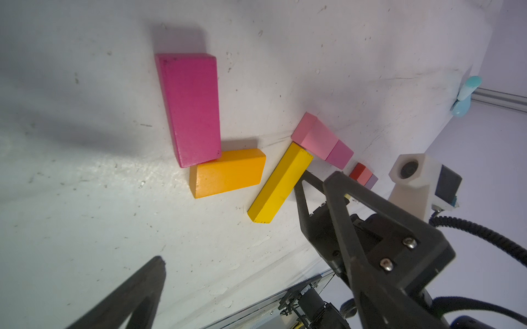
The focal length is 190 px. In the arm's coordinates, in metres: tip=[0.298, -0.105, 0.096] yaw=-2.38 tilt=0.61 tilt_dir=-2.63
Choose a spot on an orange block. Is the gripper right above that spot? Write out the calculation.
Orange block: pixel (228, 172)
Spot straight below the gripper: (209, 188)
Gap right in the picture ≈ 0.016 m
Gap up in the picture ≈ 0.008 m
Picture right, in the arm's axes = (cos(yaw), sin(yaw)) = (cos(-2.38), sin(-2.38)) = (-0.724, -0.690)
Picture up, in the arm's axes = (-sin(yaw), cos(yaw)) = (0.690, -0.724)
Move = gap right · picture right + gap up · picture up = 0.016 · (-0.724, -0.690) + 0.008 · (0.690, -0.724) = (-0.006, -0.017) m
Goal = tip + move = (0.298, -0.105) + (-0.006, -0.017) = (0.292, -0.122) m
Length of the move = √((-0.006)² + (-0.017)²) = 0.018 m
Lined up (within 0.02 m)? 0.018 < 0.02, so yes
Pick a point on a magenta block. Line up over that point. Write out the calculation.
Magenta block: pixel (191, 108)
Spot straight below the gripper: (209, 188)
Gap right in the picture ≈ -0.003 m
Gap up in the picture ≈ 0.059 m
Picture right, in the arm's axes = (cos(yaw), sin(yaw)) = (cos(-2.38), sin(-2.38)) = (-0.724, -0.690)
Picture up, in the arm's axes = (-sin(yaw), cos(yaw)) = (0.690, -0.724)
Move = gap right · picture right + gap up · picture up = -0.003 · (-0.724, -0.690) + 0.059 · (0.690, -0.724) = (0.043, -0.041) m
Goal = tip + move = (0.298, -0.105) + (0.043, -0.041) = (0.341, -0.146) m
Length of the move = √(0.043² + (-0.041)²) = 0.059 m
Lined up to begin with (within 0.02 m)? 0.059 ≥ 0.02, so no
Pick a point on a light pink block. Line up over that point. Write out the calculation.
Light pink block: pixel (313, 136)
Spot straight below the gripper: (209, 188)
Gap right in the picture ≈ 0.109 m
Gap up in the picture ≈ 0.010 m
Picture right, in the arm's axes = (cos(yaw), sin(yaw)) = (cos(-2.38), sin(-2.38)) = (-0.724, -0.690)
Picture up, in the arm's axes = (-sin(yaw), cos(yaw)) = (0.690, -0.724)
Move = gap right · picture right + gap up · picture up = 0.109 · (-0.724, -0.690) + 0.010 · (0.690, -0.724) = (-0.072, -0.082) m
Goal = tip + move = (0.298, -0.105) + (-0.072, -0.082) = (0.226, -0.187) m
Length of the move = √((-0.072)² + (-0.082)²) = 0.109 m
Lined up to begin with (within 0.02 m)? 0.109 ≥ 0.02, so no
